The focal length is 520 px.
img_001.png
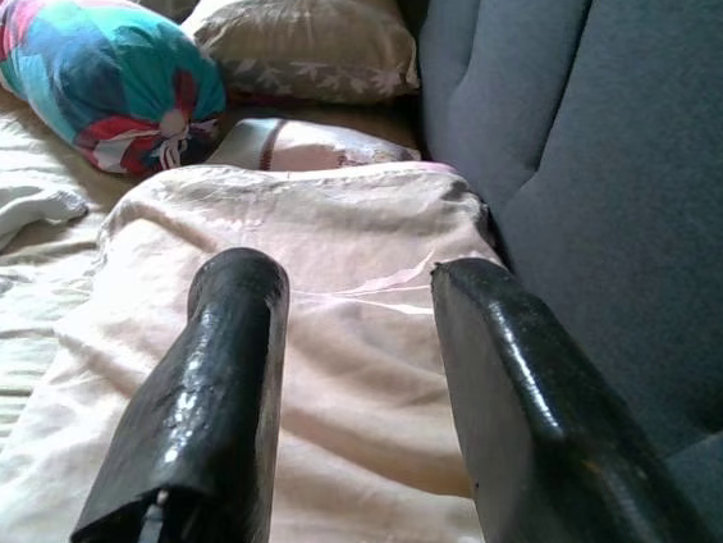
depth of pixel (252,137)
717mm

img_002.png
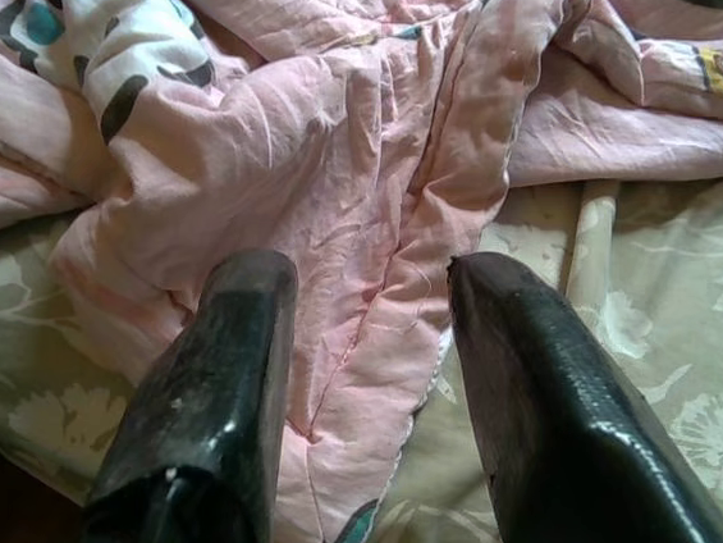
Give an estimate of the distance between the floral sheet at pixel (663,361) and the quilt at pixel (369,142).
216mm

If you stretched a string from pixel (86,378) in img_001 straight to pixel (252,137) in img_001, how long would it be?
467mm

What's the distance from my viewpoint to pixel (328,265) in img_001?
417mm

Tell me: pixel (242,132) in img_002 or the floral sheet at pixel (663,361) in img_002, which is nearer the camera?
pixel (242,132) in img_002

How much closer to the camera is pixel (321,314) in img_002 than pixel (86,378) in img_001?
46mm

